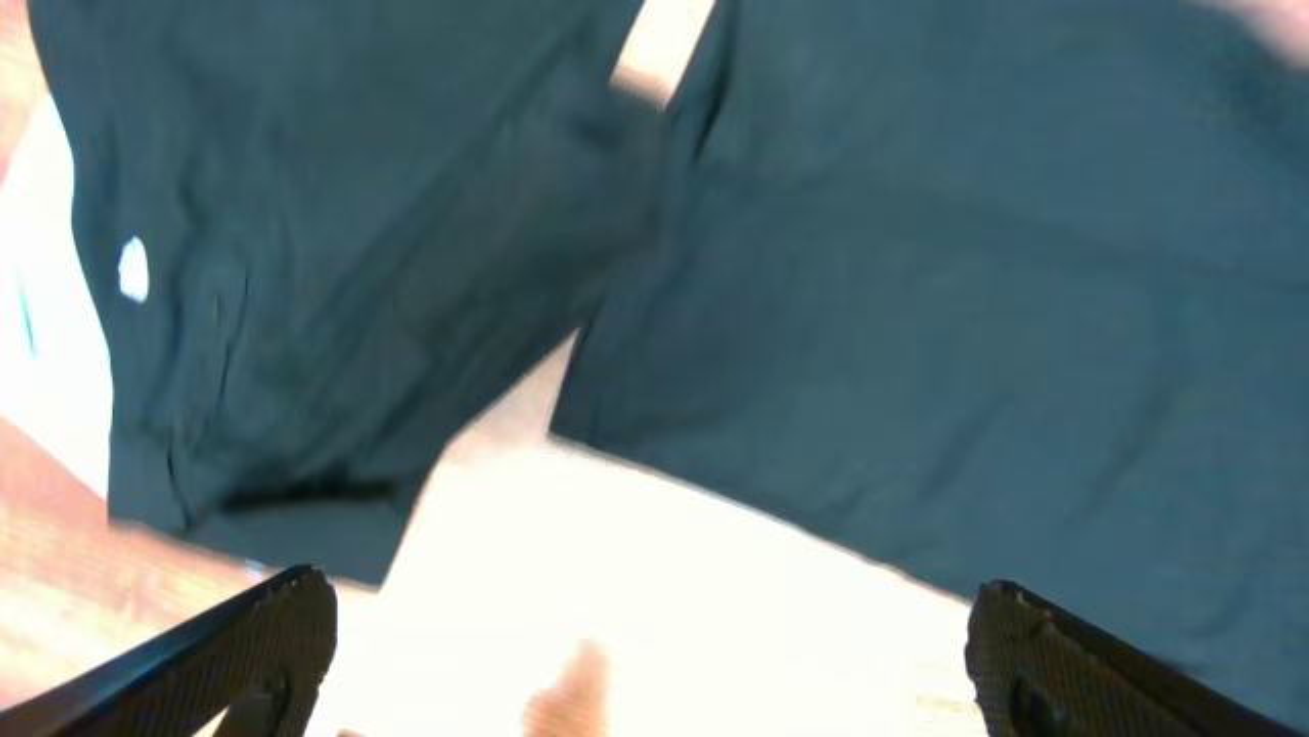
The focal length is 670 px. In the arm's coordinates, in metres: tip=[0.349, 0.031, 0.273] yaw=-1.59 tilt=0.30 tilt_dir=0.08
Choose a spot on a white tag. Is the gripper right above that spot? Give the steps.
White tag: pixel (133, 269)
Spot straight below the gripper: (670, 352)
Gap right in the picture ≈ -0.282 m
Gap up in the picture ≈ 0.044 m
Picture right, in the arm's axes = (cos(yaw), sin(yaw)) = (cos(-1.59), sin(-1.59)) = (-0.019, -1.000)
Picture up, in the arm's axes = (-sin(yaw), cos(yaw)) = (1.000, -0.019)
Move = gap right * picture right + gap up * picture up = -0.282 * (-0.019, -1.000) + 0.044 * (1.000, -0.019) = (0.049, 0.281) m
Target = tip + move = (0.349, 0.031) + (0.049, 0.281) = (0.398, 0.312) m
Length of the move = sqrt(0.049^2 + 0.281^2) = 0.285 m
Lined up (within 0.02 m)? 0.285 >= 0.02, so no
